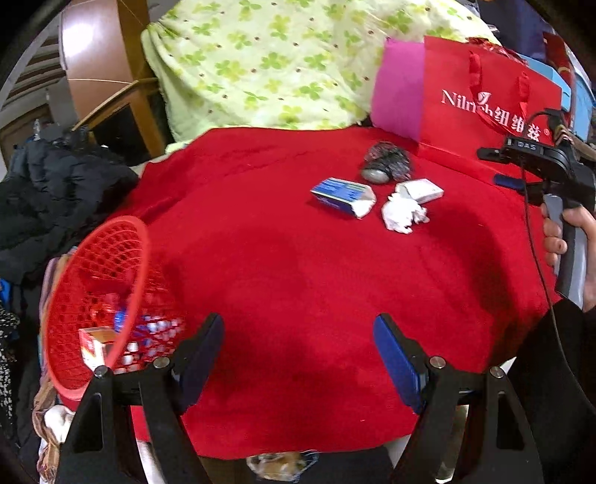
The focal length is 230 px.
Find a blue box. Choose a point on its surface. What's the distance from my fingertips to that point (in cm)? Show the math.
Where the fingertips would meet: at (296, 314), depth ≈ 13.1 cm
Blue box: at (343, 196), depth ≈ 33.8 cm
Ahead = object depth - fingertip depth = 33.8 - 13.1 = 20.7 cm
Right of the fingertips ≈ 7.1 cm
Down from the fingertips ≈ -12.5 cm
Total distance = √(ahead² + right² + down²) = √(20.7² + 7.1² + (-12.5)²) = 25.2 cm
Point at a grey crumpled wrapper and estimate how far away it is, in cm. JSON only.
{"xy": [387, 164], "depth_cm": 39.0}
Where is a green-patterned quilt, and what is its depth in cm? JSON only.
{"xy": [268, 63], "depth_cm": 74.2}
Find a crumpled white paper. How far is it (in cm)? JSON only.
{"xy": [402, 214], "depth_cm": 30.5}
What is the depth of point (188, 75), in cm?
66.0
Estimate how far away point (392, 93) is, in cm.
53.3
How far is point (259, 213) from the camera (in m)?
0.416
